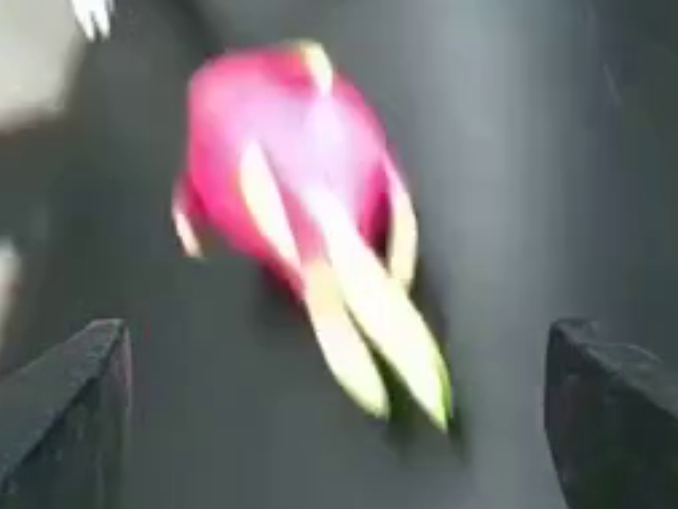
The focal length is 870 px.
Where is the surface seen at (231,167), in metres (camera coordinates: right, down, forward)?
(-0.044, -0.036, 0.354)

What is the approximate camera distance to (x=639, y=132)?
0.402 m

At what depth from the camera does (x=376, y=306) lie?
1.095 feet

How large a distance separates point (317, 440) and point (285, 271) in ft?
0.240

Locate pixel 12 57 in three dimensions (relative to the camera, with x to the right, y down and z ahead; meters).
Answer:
(-0.233, -0.140, 0.599)

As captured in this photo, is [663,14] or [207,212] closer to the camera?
[207,212]

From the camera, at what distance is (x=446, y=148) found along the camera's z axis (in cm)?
43.1

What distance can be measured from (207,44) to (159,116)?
0.196ft

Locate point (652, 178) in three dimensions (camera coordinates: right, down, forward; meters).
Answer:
(0.135, -0.033, 0.387)

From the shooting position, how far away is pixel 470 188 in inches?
16.27

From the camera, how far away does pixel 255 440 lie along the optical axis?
1.234 ft

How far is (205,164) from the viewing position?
0.371m

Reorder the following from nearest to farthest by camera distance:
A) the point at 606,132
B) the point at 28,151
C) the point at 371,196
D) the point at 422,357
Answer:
the point at 422,357, the point at 371,196, the point at 606,132, the point at 28,151

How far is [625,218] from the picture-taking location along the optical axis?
0.381 metres

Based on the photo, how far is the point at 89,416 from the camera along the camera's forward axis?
3.42 inches

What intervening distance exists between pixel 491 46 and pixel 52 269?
0.264m

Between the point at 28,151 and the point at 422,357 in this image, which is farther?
the point at 28,151

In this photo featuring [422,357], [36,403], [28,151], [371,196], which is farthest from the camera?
[28,151]

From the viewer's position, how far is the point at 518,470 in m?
0.336

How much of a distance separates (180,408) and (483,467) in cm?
13.9

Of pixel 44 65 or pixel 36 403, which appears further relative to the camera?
pixel 44 65

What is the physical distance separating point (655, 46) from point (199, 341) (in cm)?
25.9

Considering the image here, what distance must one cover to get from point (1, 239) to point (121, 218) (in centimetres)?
8.1
